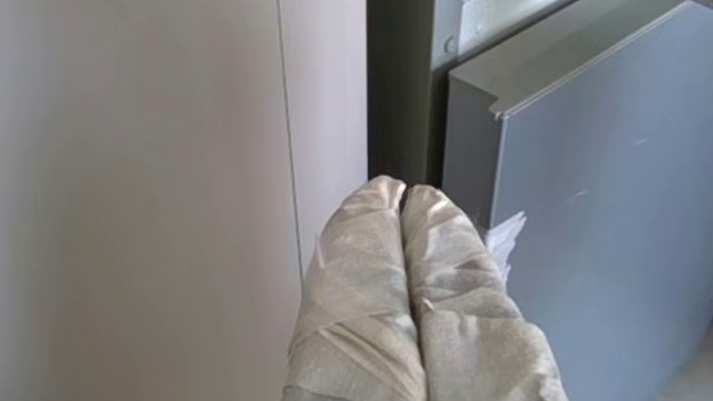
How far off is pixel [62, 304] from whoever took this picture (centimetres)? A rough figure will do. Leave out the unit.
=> 45
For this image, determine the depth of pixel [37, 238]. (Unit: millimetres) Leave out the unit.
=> 418
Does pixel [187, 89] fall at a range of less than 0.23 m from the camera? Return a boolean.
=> False
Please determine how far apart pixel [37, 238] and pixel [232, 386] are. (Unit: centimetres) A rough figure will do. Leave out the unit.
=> 24
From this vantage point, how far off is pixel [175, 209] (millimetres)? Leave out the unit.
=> 476
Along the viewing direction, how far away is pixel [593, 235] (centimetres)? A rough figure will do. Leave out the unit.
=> 72
